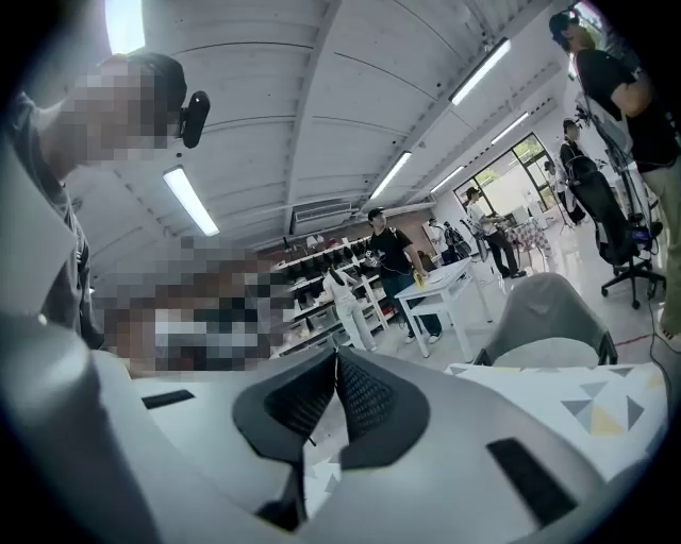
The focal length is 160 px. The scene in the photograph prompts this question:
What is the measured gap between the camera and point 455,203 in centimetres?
434.6

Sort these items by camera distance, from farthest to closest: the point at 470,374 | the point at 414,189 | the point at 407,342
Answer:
the point at 414,189, the point at 407,342, the point at 470,374

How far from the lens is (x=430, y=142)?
2503 millimetres

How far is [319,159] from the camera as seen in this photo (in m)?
2.119

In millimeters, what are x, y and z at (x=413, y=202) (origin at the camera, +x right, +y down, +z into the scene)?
(2341, -2149, 4790)

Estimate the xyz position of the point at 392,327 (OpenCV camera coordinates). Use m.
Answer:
(0.954, 1.141, 2.867)

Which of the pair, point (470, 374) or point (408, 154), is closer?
point (470, 374)

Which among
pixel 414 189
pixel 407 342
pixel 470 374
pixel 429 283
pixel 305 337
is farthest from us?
pixel 414 189

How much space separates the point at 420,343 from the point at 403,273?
33.09 inches

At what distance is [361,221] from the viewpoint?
4.162m

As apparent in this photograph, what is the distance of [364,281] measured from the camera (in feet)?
10.547

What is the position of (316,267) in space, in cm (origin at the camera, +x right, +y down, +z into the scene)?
(-46.5, -1.2, 292.4)

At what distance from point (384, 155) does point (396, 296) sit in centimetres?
255.6

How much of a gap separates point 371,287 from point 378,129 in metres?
2.870

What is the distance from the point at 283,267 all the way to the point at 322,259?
2.434 ft

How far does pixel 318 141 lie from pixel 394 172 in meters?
1.449

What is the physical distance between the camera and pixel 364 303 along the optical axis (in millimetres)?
3068

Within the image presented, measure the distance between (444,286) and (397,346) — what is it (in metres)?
1.374

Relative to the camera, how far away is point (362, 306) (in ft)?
9.913

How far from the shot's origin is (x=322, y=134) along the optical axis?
5.564 feet

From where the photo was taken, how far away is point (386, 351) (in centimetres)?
213.8

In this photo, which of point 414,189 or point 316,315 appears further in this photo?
point 414,189

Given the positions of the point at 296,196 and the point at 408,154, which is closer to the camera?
the point at 408,154
